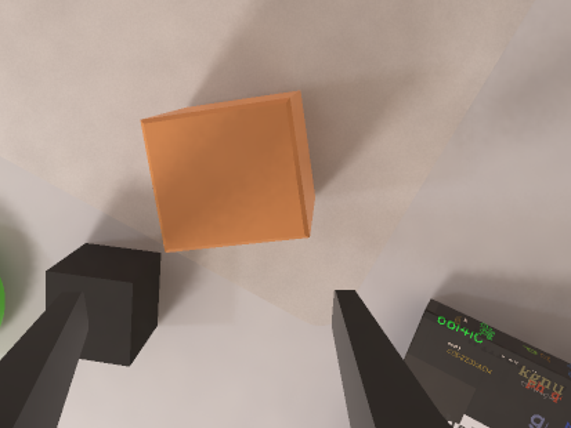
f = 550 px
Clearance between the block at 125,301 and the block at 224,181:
0.027 m
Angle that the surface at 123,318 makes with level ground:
2 degrees
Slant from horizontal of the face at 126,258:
90 degrees
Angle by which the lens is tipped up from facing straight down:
16 degrees
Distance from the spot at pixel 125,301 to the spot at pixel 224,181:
0.068 m
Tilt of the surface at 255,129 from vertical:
90 degrees
